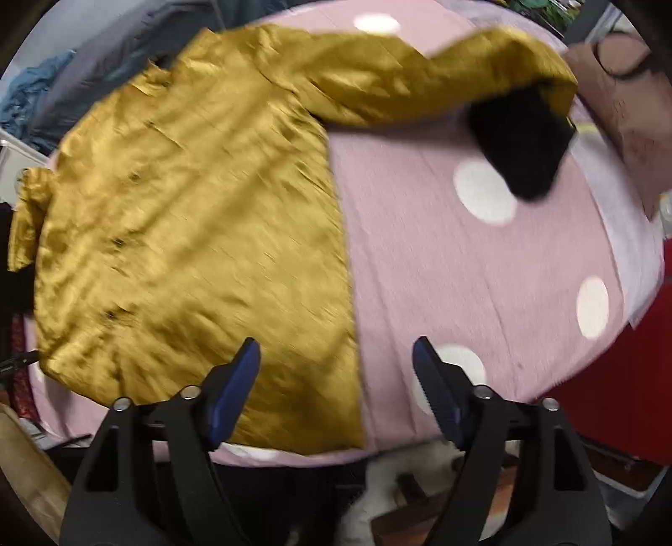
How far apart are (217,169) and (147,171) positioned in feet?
0.323

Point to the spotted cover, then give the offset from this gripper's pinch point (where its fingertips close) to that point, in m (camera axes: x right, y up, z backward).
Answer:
[441,269], offset (0.098, 0.044, -0.096)

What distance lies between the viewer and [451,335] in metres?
0.214

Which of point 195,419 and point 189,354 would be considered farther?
point 189,354

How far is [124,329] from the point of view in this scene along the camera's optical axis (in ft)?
0.676

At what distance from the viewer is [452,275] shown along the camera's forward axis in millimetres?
224

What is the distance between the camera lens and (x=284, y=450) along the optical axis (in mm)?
191

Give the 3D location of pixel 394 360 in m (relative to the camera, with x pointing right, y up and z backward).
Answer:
(0.052, -0.072, -0.212)

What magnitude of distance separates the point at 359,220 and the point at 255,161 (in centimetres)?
11.8

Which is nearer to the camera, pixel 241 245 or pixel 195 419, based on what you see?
pixel 195 419

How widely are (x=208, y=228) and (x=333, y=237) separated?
117 millimetres

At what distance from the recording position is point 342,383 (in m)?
0.201

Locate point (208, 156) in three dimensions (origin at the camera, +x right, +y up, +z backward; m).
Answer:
(-0.133, 0.127, -0.232)

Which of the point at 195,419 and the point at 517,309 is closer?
the point at 195,419

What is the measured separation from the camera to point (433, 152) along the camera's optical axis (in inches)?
9.66

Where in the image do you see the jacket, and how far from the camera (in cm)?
[197,218], 22.4 cm

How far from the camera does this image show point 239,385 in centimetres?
8.8

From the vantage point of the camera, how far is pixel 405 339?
0.216 m
